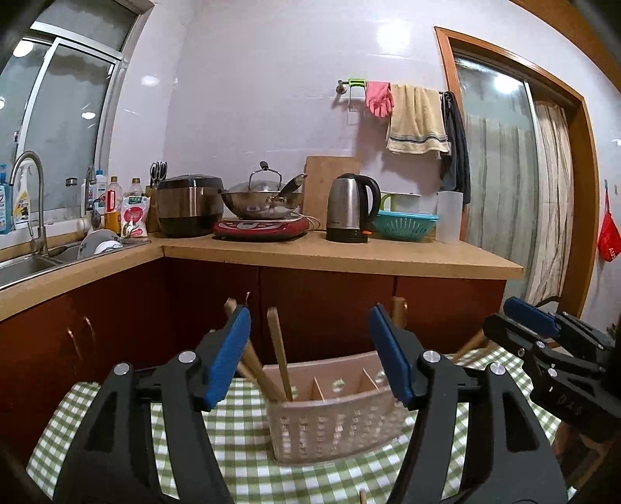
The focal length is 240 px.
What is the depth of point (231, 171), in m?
1.18
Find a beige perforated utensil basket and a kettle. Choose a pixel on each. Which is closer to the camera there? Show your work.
Beige perforated utensil basket: pixel (344, 410), depth ≈ 19.5 cm
Kettle: pixel (350, 217), depth ≈ 77.1 cm
Depths: 19.5 < 77.1
Closer: beige perforated utensil basket
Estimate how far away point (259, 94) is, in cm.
107.3
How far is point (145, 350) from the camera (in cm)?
57.4
